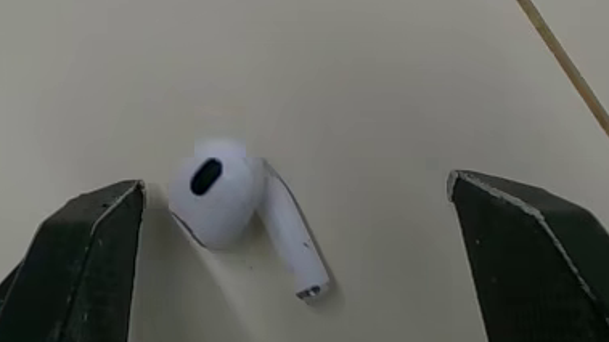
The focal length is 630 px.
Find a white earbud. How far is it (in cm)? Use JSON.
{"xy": [219, 187], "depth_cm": 9.8}
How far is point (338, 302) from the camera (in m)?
0.103
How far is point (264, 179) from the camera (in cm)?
10.3
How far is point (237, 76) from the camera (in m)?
0.113
